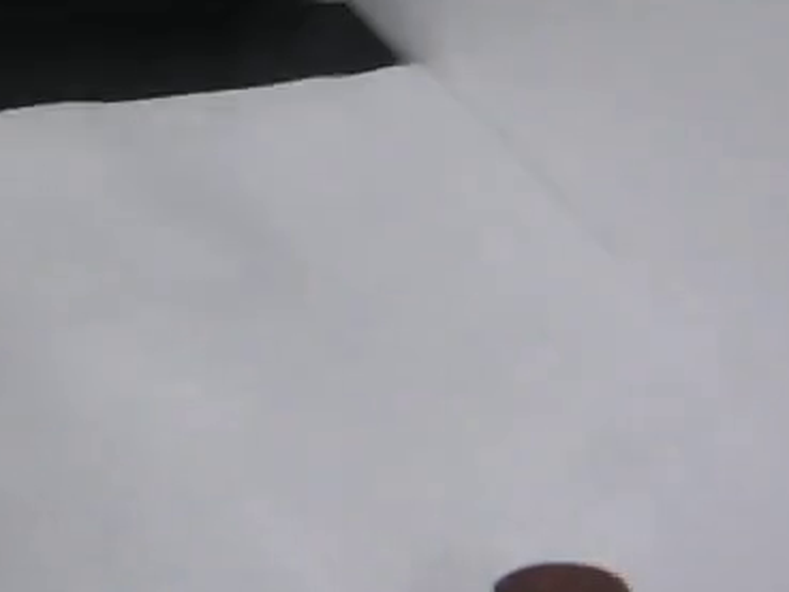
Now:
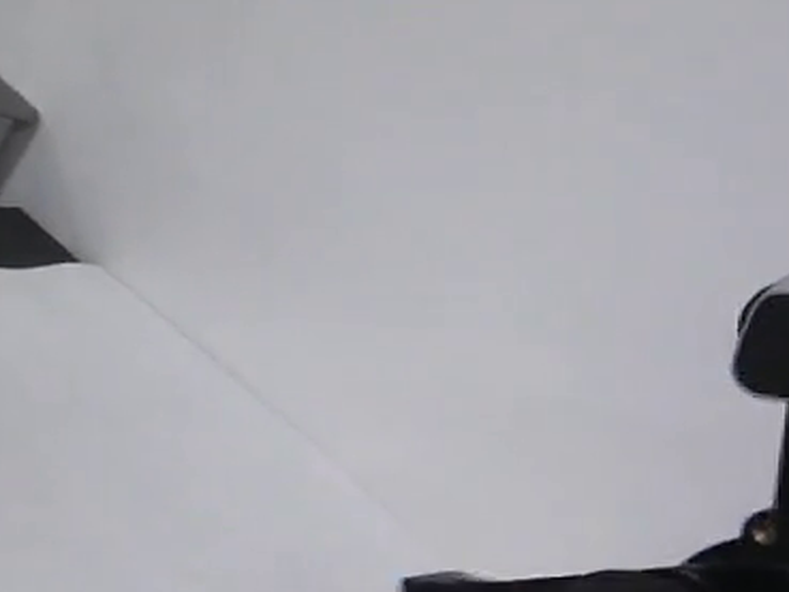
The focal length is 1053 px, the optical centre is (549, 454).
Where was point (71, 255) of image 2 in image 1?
[394, 55]
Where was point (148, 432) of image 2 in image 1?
[484, 271]
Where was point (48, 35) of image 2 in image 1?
out of view
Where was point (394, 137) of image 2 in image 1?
out of view
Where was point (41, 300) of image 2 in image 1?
[370, 114]
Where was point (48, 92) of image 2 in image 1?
out of view
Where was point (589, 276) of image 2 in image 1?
out of view
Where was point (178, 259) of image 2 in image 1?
[513, 54]
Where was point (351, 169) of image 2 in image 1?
out of view
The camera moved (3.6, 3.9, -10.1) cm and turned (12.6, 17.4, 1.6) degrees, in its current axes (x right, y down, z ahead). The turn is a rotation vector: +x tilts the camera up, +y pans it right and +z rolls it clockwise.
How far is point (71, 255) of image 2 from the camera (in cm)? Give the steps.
Same point in image 1: (394, 55)
Lens distortion: small
Without the rotation = (394, 55) rotated by (-12.6, -17.4, -1.6) degrees = (51, 289)
Shift in y = 289 - 255 = 34 px
Pixels from centre = 289 - 454 = -165 px
Depth = (focal length × move down - pixels from centre × move ahead) / shift = (1053 × 3.9 - (-165) × (-10.1)) / 34 = (4106.7 - 1666.5) / 34 = 2440.2 / 34 = 71.8 cm
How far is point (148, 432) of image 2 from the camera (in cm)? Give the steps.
Same point in image 1: (484, 271)
Lens distortion: small
Without the rotation = (484, 271) rotated by (-12.6, -17.4, -1.6) degrees = (146, 508)
Shift in y = 508 - 432 = 76 px
Pixels from centre = 508 - 454 = 54 px
Depth = (focal length × move down - pixels from centre × move ahead) / shift = (1053 × 3.9 - 54 × (-10.1)) / 76 = (4106.7 - (-545.4)) / 76 = 4652.1 / 76 = 61.2 cm
